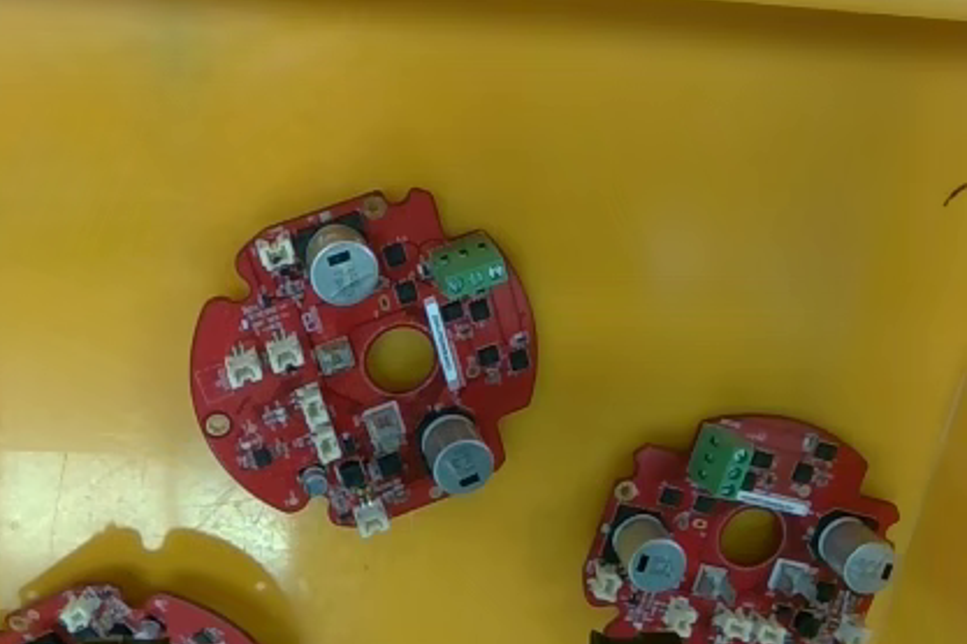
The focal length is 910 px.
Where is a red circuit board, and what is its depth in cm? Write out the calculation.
Position in the image: (803, 480)
Opposite edges: (609, 504), (870, 599)
Apparent span = sqrt((870 - 609)**2 + (599 - 504)**2) = 278 px
True span ~ 8.4 cm
Depth = focal length * true span / apparent span = 910 * 8.4 / 278 = 27.5 cm
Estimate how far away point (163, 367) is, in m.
0.246
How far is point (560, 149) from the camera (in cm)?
23.1
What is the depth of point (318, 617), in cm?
27.6
